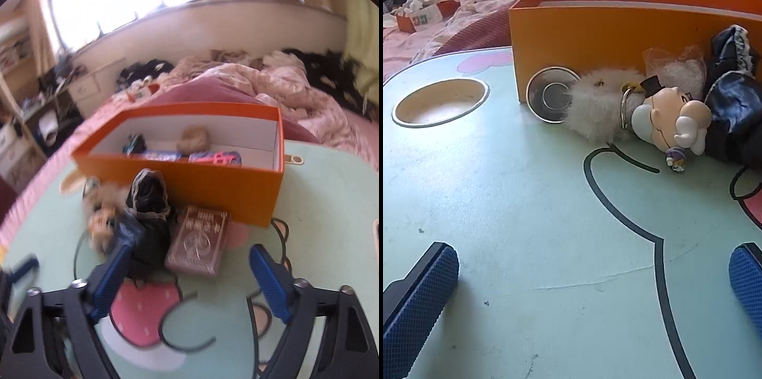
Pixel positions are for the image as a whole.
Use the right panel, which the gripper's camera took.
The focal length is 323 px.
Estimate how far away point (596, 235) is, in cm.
12.8
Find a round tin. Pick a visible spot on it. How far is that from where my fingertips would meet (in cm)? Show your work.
Where the fingertips would meet: at (591, 238), depth ≈ 13.1 cm
Round tin: at (553, 93), depth ≈ 19.0 cm
Forward = object depth − fingertip depth = 19.0 − 13.1 = 5.9 cm
Right of the fingertips ≈ -2.3 cm
Down from the fingertips ≈ -7.2 cm
Total distance = √(forward² + right² + down²) = √(5.9² + (-2.3)² + (-7.2)²) = 9.6 cm
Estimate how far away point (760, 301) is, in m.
0.082
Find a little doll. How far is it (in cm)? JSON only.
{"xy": [667, 118], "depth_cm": 14.9}
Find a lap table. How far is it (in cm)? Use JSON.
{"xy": [510, 233], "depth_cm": 12.8}
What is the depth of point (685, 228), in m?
0.130
